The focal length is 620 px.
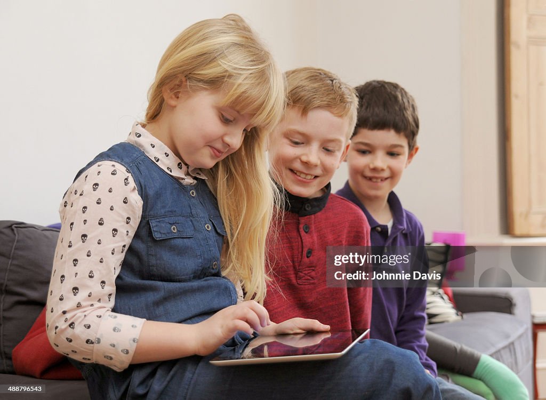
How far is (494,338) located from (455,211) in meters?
1.45

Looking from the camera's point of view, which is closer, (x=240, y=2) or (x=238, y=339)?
(x=238, y=339)

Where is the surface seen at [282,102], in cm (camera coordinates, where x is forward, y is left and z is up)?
(112, -2, 18)

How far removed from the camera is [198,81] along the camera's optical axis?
103cm

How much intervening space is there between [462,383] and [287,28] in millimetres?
2308

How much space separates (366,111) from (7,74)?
0.97m

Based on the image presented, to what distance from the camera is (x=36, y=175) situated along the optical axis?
68.1 inches

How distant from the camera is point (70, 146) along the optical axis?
1858 mm

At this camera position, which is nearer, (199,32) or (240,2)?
(199,32)

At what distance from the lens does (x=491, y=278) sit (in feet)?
12.1

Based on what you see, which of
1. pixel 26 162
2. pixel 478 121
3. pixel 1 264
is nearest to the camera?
pixel 1 264

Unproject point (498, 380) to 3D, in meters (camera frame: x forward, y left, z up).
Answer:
(1.74, -0.64, -0.51)

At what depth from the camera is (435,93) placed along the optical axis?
12.4ft

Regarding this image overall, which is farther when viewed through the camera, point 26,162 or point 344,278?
point 26,162

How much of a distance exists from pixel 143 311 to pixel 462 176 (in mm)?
3116

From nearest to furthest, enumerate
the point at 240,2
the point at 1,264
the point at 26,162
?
1. the point at 1,264
2. the point at 26,162
3. the point at 240,2

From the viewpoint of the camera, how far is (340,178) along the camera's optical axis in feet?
12.8

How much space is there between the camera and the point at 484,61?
379 cm

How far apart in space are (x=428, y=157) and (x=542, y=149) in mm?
696

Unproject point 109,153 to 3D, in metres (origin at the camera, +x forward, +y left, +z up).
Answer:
(0.97, 0.26, 0.07)

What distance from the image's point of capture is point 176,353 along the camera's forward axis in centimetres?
90

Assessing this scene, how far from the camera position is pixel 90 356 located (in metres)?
0.88

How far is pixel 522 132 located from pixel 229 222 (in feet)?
10.1
